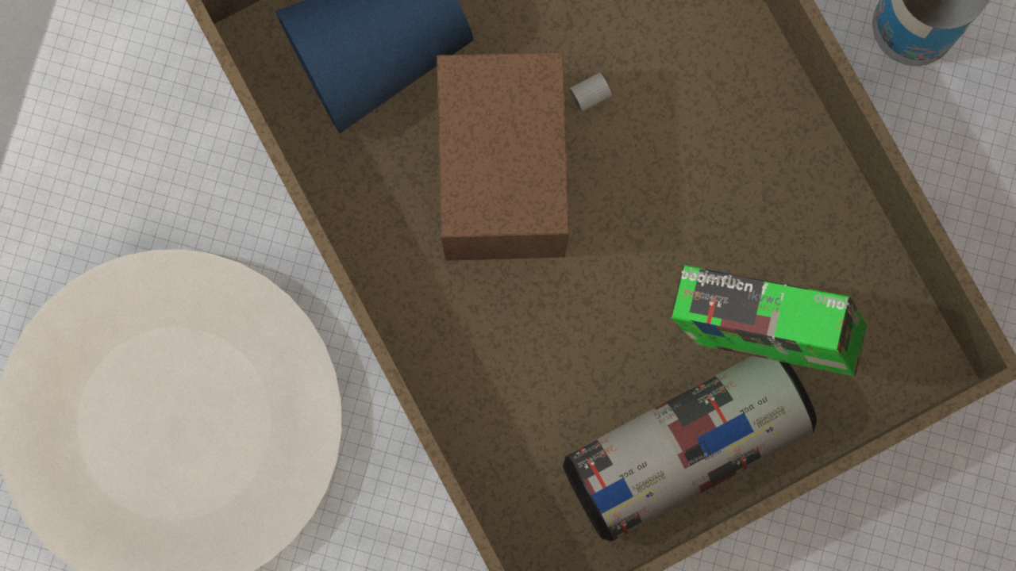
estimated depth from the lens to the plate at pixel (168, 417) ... 1.24 m
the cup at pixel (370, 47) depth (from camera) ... 1.20 m
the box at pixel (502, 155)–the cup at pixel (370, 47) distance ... 0.10 m
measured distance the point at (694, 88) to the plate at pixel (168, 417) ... 0.35 m
